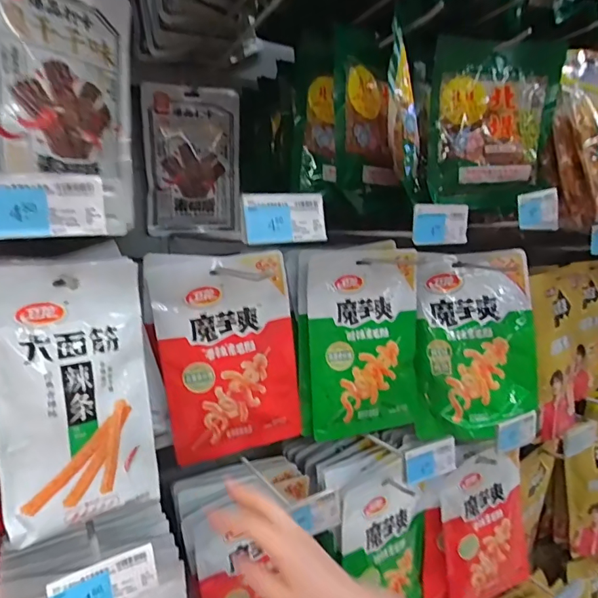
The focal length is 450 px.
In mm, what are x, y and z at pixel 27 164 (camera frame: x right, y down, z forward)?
(-237, -117, 396)

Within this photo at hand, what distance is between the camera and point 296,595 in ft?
1.22

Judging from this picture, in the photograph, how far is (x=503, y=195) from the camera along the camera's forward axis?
2.030ft

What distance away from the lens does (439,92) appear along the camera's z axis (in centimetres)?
58.1

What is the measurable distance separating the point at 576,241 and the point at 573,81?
23.7cm

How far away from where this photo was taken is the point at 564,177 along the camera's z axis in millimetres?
639

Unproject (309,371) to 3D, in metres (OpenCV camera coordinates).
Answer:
(0.015, 0.099, 0.616)

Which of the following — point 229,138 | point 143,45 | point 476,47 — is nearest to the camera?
point 476,47

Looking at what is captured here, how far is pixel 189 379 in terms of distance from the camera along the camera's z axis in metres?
0.56

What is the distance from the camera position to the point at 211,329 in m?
0.55

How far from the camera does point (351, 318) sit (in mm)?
620

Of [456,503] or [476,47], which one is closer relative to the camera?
[476,47]

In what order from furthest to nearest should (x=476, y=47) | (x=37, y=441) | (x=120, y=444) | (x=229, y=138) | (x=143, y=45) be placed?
1. (x=229, y=138)
2. (x=143, y=45)
3. (x=476, y=47)
4. (x=120, y=444)
5. (x=37, y=441)

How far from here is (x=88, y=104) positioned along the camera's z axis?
1.428 feet

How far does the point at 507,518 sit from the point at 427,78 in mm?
669

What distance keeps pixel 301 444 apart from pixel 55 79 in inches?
21.96

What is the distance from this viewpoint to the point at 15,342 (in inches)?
16.01

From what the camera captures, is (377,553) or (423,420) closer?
(377,553)

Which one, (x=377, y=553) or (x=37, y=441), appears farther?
(x=377, y=553)

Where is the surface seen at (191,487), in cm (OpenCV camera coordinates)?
(-14.6, 25.7, 61.8)

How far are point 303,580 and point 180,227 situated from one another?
20.78 inches

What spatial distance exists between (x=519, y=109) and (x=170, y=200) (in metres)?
0.51

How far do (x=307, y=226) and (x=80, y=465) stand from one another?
0.31m
